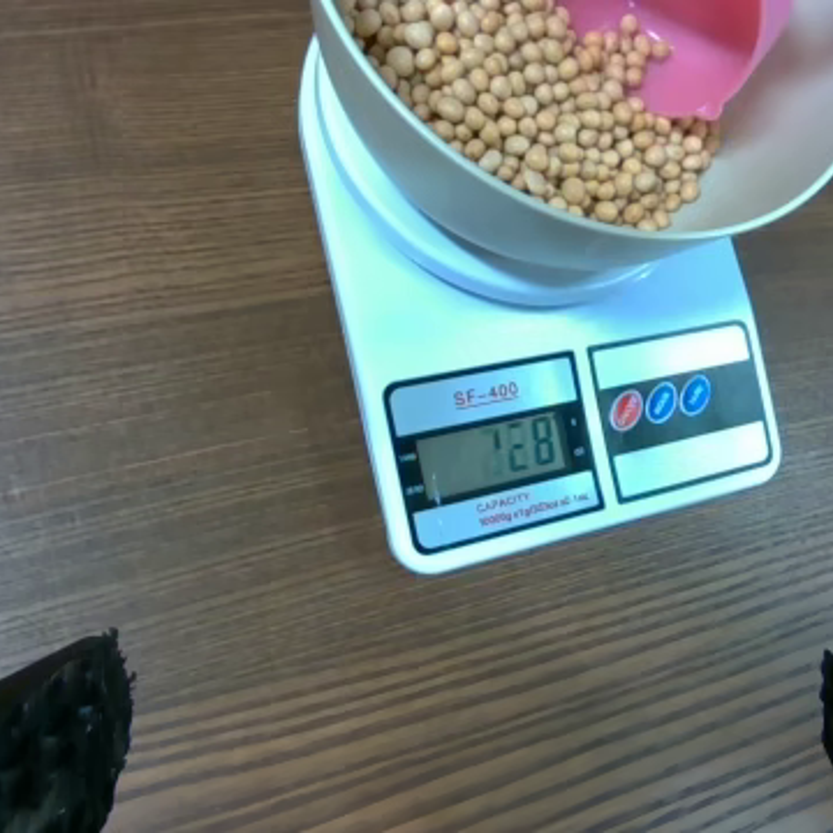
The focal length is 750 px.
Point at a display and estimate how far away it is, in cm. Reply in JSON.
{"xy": [480, 459], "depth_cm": 24.6}
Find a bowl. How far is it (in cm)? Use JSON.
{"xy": [794, 119], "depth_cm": 22.9}
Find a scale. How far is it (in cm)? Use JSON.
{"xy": [568, 413], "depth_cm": 25.7}
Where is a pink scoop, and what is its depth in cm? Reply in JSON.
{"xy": [720, 33], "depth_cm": 22.4}
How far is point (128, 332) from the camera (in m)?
0.240
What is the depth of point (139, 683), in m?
0.222
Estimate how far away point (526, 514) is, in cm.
25.0
